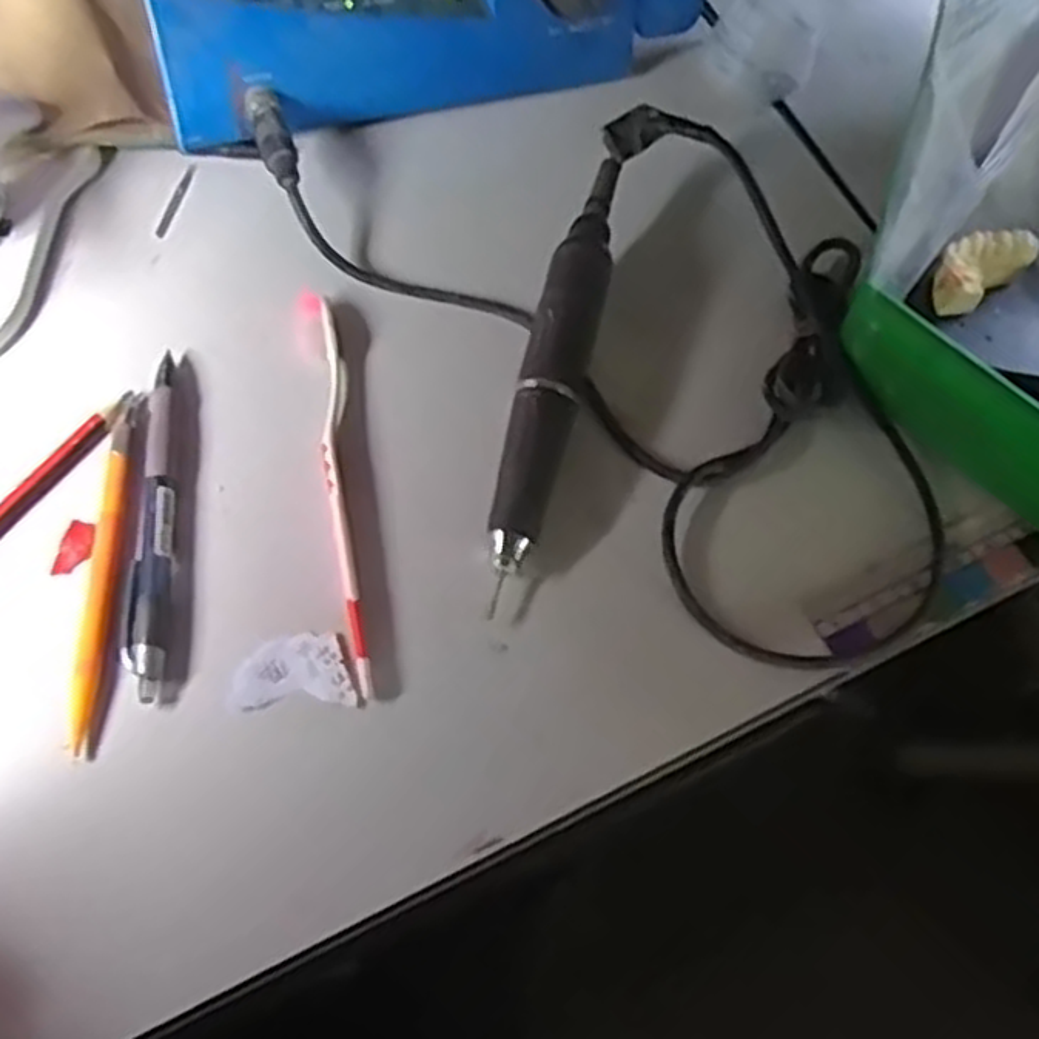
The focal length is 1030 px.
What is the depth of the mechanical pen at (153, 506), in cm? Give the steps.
Opposite edges: (171, 353), (140, 701)
Physical span across the view ≈ 12.9 cm
Span in pixels = √((171 - 140)² + (701 - 353)²) = 349 px
Depth = focal length × physical span / span in pixels = 1030 × 12.9 / 349 = 38.1 cm
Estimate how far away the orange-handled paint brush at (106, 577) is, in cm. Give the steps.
Opposite edges: (133, 395), (75, 758)
Physical span across the view ≈ 13.3 cm
Span in pixels = √((133 - 75)² + (758 - 395)²) = 368 px
Depth = focal length × physical span / span in pixels = 1030 × 13.3 / 368 = 37.2 cm
